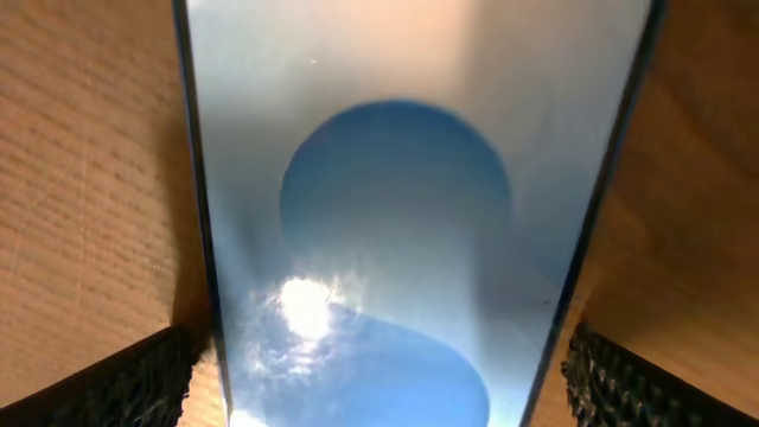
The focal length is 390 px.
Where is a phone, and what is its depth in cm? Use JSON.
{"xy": [407, 122], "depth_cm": 6.9}
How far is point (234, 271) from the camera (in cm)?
8.3
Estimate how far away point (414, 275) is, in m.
0.082
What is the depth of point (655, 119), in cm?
7.4
